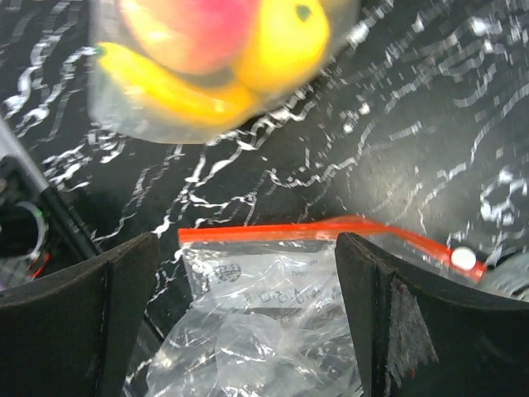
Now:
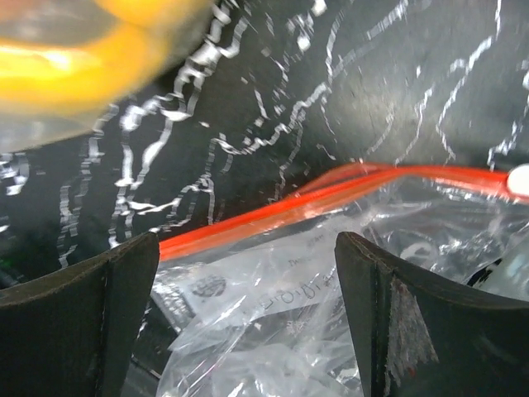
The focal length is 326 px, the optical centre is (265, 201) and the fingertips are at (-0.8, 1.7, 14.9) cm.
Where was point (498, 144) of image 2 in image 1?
[455, 232]
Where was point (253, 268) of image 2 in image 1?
[264, 269]
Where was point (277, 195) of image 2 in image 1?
[299, 222]
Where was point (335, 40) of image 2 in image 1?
[369, 133]
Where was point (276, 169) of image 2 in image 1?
[303, 204]
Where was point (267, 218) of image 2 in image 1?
[287, 232]
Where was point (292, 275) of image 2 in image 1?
[290, 282]
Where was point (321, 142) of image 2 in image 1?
[340, 196]
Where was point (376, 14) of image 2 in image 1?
[398, 126]
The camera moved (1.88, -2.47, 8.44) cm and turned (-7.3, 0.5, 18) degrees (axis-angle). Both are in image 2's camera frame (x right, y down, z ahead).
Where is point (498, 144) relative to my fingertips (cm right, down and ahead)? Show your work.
Match in image 1: (455, 232)
Lens distortion: small
Without the rotation = (455, 232) rotated by (7.3, -0.5, -18) degrees = (446, 131)
Shift in x = 446 - 498 = -52 px
Pixels from centre = 446 - 265 = 181 px
Depth = (focal length * move right - pixels from centre * move ahead) / shift = (326 * 1.88 - 181 * 8.44) / (-52) = (612.88 - 1527.64) / (-52) = -914.76 / (-52) = 17.6 cm
Right of the camera: about 12.8 cm
Down from the camera: about -3.1 cm
Offset = (right, down, depth) - fingertips = (12.8, -3.1, 17.6) - (-0.8, 1.7, 14.9) = (13.6, -4.8, 2.7) cm
Between the fingers? no
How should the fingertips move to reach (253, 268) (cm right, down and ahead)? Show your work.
Match in image 1: (264, 269)
Lens distortion: small
Without the rotation = (264, 269) rotated by (7.3, -0.5, -18) degrees = (276, 225)
Shift in y = 225 - 268 = -43 px
Pixels from centre = 225 - 201 = 24 px
Depth = (focal length * move down - pixels from centre * move ahead) / shift = (326 * (-2.47) - 24 * 8.44) / (-43) = (-805.22 - 202.56) / (-43) = -1007.78 / (-43) = 23.4 cm
Right of the camera = (x - centre x) * depth / focal length = (253 - 265) * 23.4 / 326 = -0.9 cm
Down from the camera = (y - centre y) * depth / focal length = (268 - 201) * 23.4 / 326 = 4.8 cm
Offset = (right, down, depth) - fingertips = (-0.9, 4.8, 23.4) - (-0.8, 1.7, 14.9) = (-0.1, 3.1, 8.5) cm
Between the fingers? no
